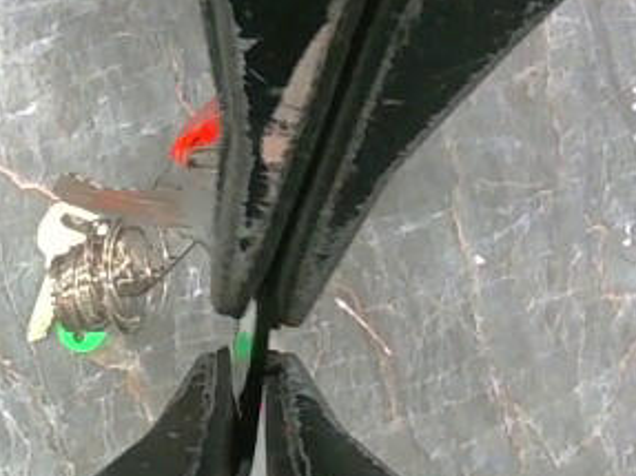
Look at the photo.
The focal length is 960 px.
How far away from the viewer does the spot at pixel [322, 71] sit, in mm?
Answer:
102mm
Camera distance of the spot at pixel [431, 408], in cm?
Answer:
40.7cm
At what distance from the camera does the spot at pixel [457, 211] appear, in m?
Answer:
0.411m
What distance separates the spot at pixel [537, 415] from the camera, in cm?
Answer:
42.4cm
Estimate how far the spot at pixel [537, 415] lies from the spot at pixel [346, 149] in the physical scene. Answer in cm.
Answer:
33.8cm
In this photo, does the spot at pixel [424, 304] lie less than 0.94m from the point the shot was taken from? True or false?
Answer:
true
